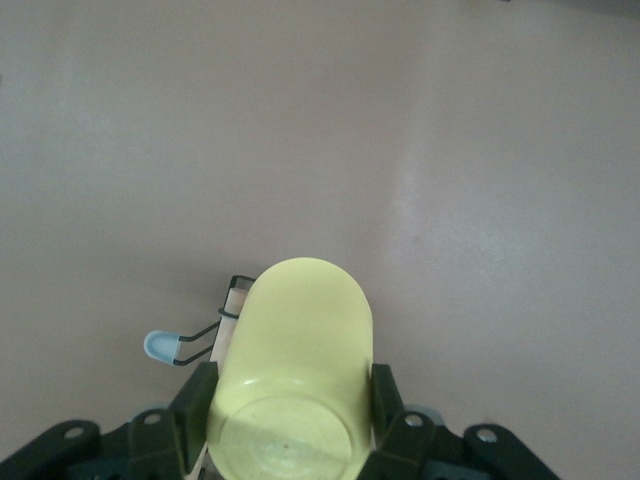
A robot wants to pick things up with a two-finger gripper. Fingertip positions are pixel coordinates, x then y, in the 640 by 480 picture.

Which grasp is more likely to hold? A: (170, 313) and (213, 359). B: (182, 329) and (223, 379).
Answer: A

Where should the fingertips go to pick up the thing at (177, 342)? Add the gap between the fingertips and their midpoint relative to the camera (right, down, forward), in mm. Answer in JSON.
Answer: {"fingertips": [[176, 367], [196, 310]], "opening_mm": 44, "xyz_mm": [-97, 70, 276]}

